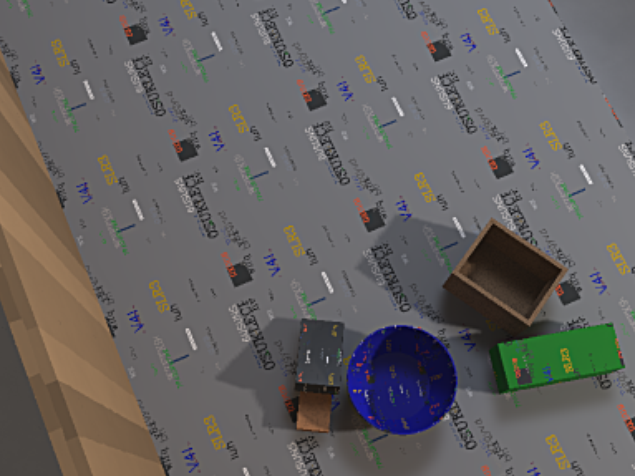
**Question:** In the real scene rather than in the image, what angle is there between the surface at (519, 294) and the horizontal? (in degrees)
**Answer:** 0

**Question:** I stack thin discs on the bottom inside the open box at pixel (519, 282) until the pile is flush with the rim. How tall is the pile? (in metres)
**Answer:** 0.062

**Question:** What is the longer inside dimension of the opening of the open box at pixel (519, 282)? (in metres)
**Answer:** 0.104

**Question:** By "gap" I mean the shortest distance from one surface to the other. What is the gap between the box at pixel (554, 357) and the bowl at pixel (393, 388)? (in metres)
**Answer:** 0.064

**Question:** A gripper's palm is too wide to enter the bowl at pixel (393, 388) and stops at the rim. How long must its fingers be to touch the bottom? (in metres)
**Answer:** 0.057

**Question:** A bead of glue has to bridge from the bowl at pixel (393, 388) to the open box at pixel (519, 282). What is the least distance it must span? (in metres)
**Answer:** 0.080

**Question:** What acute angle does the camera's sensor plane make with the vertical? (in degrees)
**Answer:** 71

